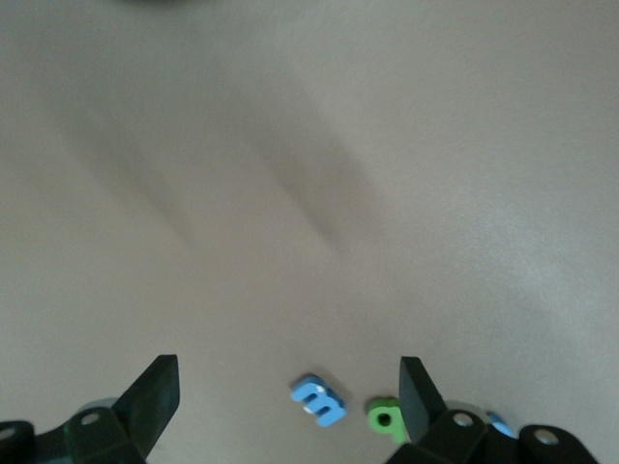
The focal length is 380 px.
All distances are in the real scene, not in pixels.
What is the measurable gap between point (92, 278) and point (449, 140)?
25.8cm

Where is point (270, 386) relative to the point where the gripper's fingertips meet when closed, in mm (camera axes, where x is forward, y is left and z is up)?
(111, 21, -48)

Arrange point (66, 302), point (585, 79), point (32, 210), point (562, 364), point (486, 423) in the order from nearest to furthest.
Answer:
point (486, 423) < point (585, 79) < point (562, 364) < point (32, 210) < point (66, 302)

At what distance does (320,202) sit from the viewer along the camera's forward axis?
228 mm

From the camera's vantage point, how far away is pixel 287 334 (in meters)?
0.260

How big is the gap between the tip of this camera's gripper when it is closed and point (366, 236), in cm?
10.0

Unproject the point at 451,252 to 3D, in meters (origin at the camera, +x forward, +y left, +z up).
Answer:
(0.225, -0.083, -0.010)

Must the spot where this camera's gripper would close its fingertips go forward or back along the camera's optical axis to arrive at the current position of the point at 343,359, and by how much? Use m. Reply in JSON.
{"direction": "forward", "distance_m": 0.095}

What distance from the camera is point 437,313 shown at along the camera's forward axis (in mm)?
239

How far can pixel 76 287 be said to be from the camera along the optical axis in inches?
10.82

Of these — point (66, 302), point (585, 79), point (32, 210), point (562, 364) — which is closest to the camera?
point (585, 79)

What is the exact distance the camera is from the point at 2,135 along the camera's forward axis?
0.807 ft

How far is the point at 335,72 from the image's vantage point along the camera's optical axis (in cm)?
20.5

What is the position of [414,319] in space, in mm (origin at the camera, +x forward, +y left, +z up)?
(242, -66, -54)

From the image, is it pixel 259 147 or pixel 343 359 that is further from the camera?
pixel 343 359

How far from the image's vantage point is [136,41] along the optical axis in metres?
0.215

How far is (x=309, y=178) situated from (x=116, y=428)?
0.160 meters

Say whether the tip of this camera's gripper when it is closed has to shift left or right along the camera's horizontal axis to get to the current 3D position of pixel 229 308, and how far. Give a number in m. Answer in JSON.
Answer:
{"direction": "left", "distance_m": 0.047}

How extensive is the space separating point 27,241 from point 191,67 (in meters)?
0.178

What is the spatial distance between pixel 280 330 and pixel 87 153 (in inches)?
6.79

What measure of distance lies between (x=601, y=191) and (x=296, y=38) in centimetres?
18.6

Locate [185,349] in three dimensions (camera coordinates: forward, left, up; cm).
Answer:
(27.7, 9.4, -8.4)

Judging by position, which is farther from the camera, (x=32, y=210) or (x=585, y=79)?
(x=32, y=210)

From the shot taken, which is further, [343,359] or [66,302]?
[66,302]

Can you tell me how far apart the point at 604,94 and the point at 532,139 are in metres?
0.038

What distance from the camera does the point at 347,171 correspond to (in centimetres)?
22.0

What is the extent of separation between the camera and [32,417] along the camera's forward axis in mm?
323
